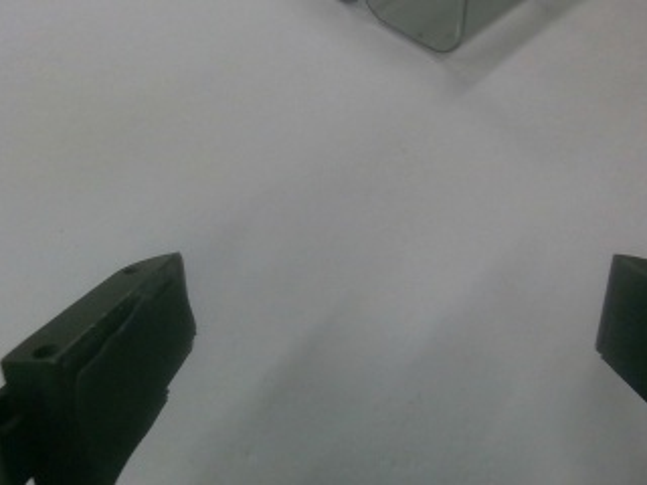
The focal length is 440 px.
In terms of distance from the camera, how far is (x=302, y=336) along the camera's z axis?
5.36 inches

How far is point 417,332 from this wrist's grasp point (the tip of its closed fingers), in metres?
0.029

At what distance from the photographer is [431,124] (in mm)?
169

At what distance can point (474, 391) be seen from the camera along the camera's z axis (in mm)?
120

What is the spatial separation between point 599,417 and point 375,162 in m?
0.107

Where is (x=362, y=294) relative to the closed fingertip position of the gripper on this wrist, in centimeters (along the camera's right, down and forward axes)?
(-0.3, 0.9, 2.7)

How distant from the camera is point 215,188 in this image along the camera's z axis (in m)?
0.171

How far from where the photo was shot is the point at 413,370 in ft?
0.412

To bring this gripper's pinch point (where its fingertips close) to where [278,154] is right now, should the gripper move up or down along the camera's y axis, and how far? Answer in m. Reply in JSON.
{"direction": "up", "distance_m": 0.042}

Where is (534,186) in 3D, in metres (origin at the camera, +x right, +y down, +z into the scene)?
(0.073, -0.019, 0.148)

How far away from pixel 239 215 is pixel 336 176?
3.8 centimetres

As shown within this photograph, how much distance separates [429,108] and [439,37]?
0.033 meters

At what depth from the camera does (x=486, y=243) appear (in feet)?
0.463

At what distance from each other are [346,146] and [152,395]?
11.7cm

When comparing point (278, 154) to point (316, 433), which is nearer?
point (316, 433)

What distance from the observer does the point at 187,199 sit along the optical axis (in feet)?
0.559

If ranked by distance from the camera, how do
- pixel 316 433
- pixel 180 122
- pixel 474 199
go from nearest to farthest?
1. pixel 316 433
2. pixel 474 199
3. pixel 180 122

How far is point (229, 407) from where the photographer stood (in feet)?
0.424

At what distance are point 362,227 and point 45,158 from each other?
0.143 metres

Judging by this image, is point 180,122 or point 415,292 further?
point 180,122

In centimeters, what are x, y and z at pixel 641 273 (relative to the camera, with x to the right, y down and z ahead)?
(5.9, 0.6, 7.7)

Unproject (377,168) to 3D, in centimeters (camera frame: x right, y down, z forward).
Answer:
(2.0, -2.7, 16.3)

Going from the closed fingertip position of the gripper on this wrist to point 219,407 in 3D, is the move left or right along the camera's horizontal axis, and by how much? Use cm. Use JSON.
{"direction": "left", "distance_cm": 4.6}

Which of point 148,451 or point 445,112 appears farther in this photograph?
point 445,112

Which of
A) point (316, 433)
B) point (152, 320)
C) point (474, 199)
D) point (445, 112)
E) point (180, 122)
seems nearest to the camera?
point (152, 320)

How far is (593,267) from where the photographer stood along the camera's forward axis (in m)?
0.131
